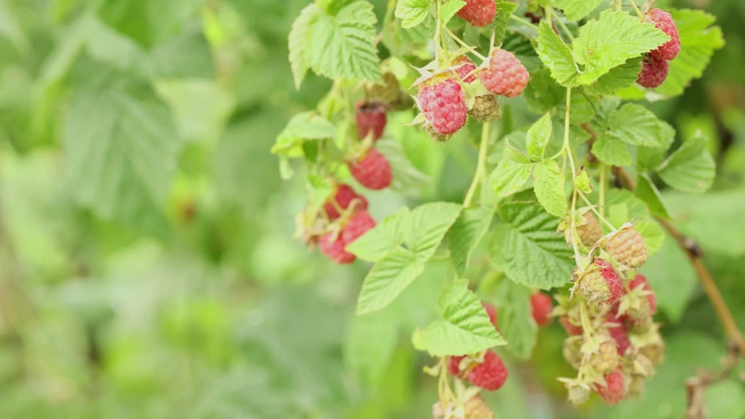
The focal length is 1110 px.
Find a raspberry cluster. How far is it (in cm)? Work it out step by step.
Location: (662, 53)
Endpoints: (652, 88), (667, 12)
Size in pixels = sqrt((667 - 652)**2 + (88 - 12)**2) = 77 px
Physical size ~ 2.7 cm
Depth = focal length * physical size / size in pixels = 1110 * 2.7 / 77 = 38.9 cm
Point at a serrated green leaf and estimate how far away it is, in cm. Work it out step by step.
Location: (613, 43)
Endpoints: (574, 59), (653, 25)
Size in pixels = sqrt((653 - 574)**2 + (59 - 25)**2) = 86 px
Physical size ~ 2.8 cm
Depth = focal length * physical size / size in pixels = 1110 * 2.8 / 86 = 36.1 cm
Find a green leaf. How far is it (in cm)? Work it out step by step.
Location: (121, 151)
Endpoints: (103, 78), (140, 227)
Size in pixels = sqrt((140 - 103)**2 + (227 - 78)**2) = 154 px
Physical size ~ 9.5 cm
Depth = focal length * physical size / size in pixels = 1110 * 9.5 / 154 = 68.5 cm
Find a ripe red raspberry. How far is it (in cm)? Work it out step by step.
Location: (442, 105)
Endpoints: (433, 77), (453, 133)
Size in pixels = sqrt((453 - 433)**2 + (133 - 77)**2) = 59 px
Physical size ~ 2.0 cm
Depth = focal length * physical size / size in pixels = 1110 * 2.0 / 59 = 37.6 cm
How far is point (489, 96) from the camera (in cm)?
37.3
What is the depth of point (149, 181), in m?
0.678
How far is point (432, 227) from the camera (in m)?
0.407
